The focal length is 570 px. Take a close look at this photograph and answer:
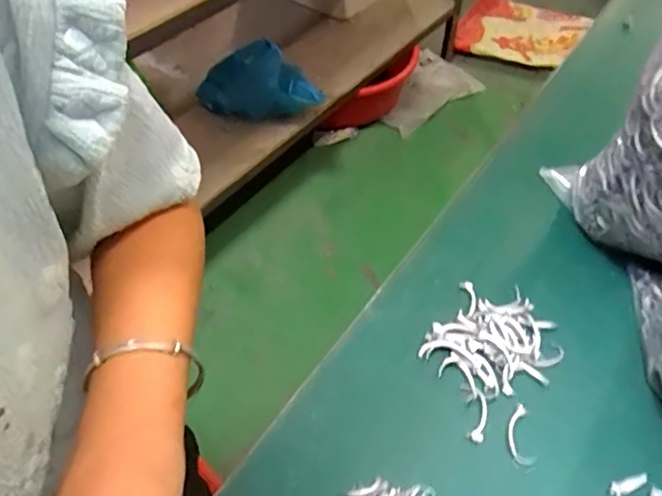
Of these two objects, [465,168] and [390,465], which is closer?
[390,465]

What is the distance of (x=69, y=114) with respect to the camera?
24.7cm

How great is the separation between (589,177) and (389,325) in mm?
183

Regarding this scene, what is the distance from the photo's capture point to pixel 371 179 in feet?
4.912

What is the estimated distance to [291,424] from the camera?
1.047 ft

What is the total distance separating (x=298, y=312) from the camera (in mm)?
1188

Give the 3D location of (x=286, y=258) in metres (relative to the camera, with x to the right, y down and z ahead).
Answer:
(-0.100, 0.025, 1.283)

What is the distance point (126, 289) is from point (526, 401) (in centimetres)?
24.0

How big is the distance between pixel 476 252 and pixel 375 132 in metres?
1.224

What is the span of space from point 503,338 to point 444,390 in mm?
49

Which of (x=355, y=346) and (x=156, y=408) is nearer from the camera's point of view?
(x=156, y=408)

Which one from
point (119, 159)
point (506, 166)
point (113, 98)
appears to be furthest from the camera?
point (506, 166)

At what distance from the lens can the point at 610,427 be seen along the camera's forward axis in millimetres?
320

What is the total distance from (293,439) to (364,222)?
1104 millimetres

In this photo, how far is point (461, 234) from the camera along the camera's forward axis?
413mm

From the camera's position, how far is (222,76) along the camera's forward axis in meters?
1.262

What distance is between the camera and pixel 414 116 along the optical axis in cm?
156.2

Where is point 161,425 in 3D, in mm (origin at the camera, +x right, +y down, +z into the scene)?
(-84, 88, 283)

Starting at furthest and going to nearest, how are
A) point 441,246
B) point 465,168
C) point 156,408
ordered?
1. point 465,168
2. point 441,246
3. point 156,408

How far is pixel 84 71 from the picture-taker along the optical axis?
245mm

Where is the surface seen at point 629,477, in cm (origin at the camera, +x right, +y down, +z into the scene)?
(15.8, 12.2, 30.2)

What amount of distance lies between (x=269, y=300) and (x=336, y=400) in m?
0.887

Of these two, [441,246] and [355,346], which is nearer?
[355,346]
